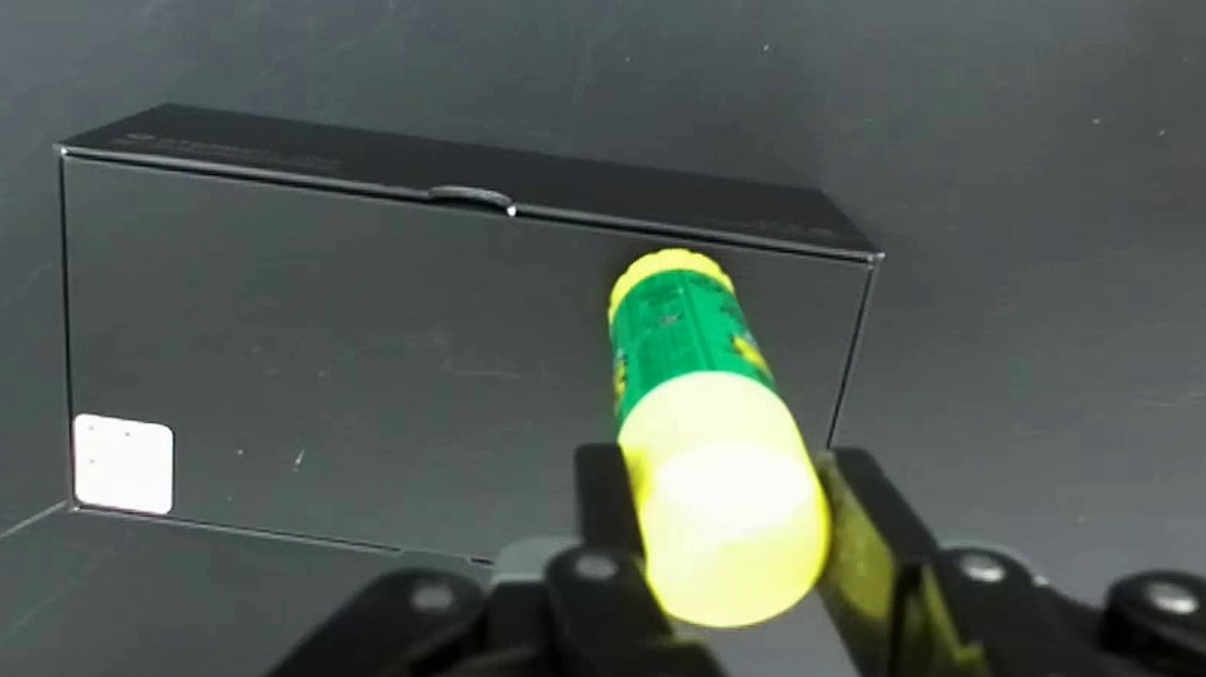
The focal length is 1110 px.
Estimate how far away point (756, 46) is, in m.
0.323
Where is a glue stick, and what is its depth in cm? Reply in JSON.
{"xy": [729, 502], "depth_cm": 15.6}
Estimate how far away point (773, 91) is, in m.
0.327
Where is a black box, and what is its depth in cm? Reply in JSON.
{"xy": [339, 283], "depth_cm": 27.5}
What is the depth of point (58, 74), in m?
0.336
